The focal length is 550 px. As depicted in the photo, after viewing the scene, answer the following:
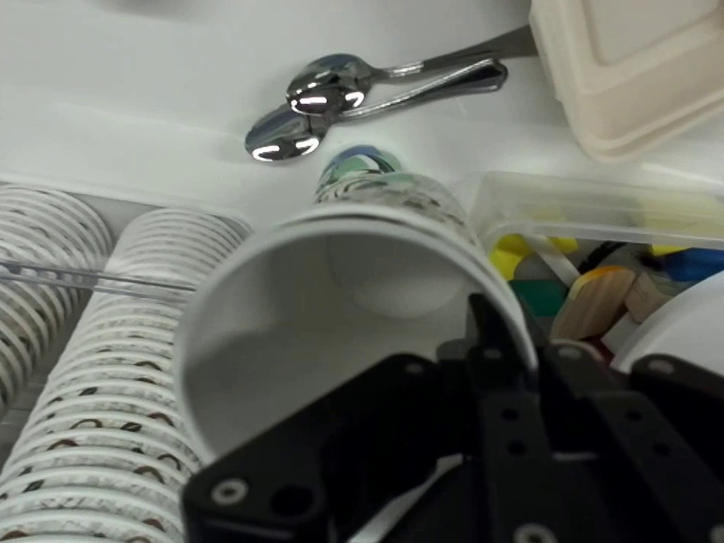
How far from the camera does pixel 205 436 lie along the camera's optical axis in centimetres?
15.8

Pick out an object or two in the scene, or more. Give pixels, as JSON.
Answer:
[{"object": "standing cup", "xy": [391, 189]}]

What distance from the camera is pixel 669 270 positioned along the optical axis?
0.40 meters

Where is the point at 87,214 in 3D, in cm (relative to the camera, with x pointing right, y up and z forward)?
(-18.9, 3.9, 39.5)

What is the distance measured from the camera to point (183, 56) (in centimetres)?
34.2

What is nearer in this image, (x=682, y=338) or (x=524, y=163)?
(x=682, y=338)

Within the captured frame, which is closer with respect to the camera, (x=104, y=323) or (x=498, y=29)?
(x=104, y=323)

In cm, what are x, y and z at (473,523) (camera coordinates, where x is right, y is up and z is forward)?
(1.6, -3.7, 8.0)

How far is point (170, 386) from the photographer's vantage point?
0.28 meters

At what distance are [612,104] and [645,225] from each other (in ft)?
0.26

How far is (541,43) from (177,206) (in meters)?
0.27

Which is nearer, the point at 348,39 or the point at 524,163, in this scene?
the point at 348,39

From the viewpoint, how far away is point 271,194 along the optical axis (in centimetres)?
39.8

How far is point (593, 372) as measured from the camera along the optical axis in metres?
0.12

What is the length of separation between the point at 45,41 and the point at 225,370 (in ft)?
0.91

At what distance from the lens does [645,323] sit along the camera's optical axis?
313mm

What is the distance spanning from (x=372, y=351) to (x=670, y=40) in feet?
0.89

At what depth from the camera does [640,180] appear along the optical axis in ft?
1.27
